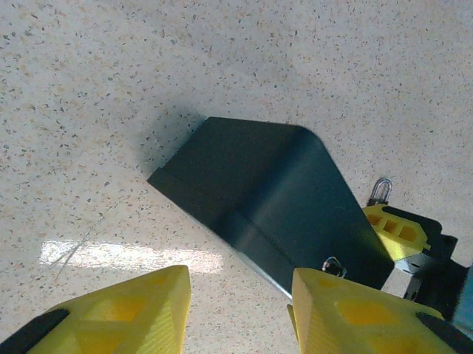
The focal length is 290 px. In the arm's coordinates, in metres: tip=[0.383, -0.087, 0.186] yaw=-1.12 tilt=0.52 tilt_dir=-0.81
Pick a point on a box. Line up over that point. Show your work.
Box: pixel (273, 195)
Spot straight below the gripper: (141, 160)
Error right in the picture ~ 0.043 m
Error up in the picture ~ 0.006 m (measured in the arm's xy plane; from this camera angle, the point appears below the landing spot)
Picture right, in the arm's axes = (cos(yaw), sin(yaw)) = (cos(-1.12), sin(-1.12)) = (0.436, -0.900)
Picture up, in the arm's axes = (-sin(yaw), cos(yaw)) = (0.900, 0.436)
Move = error right * picture right + error up * picture up = 0.043 * (0.436, -0.900) + 0.006 * (0.900, 0.436) = (0.024, -0.036) m
New position = tip + move = (0.383, -0.087) + (0.024, -0.036) = (0.407, -0.123) m
Length of the move = sqrt(0.024**2 + (-0.036)**2) = 0.043 m
Lined up to begin with (within 0.02 m)? 0.043 >= 0.02, so no
